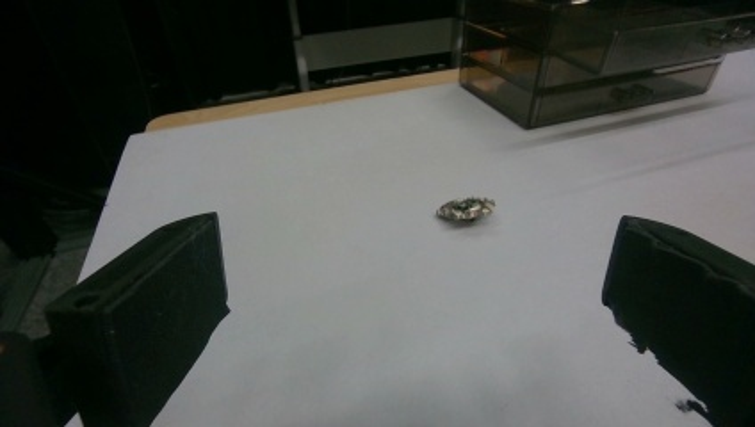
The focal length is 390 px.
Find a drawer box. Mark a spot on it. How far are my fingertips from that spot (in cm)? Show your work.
Where the fingertips would meet: pixel (410, 239), depth: about 11.4 cm
Drawer box: pixel (608, 54), depth: about 27.3 cm
Ahead = object depth - fingertip depth = 27.3 - 11.4 = 15.9 cm
Right of the fingertips: about 15.4 cm
Down from the fingertips: about -12.1 cm
Straight-line distance = sqrt(ahead^2 + right^2 + down^2) = sqrt(15.9^2 + 15.4^2 + (-12.1)^2) = 25.2 cm
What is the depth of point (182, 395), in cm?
17.6
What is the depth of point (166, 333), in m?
0.07
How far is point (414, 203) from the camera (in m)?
0.28
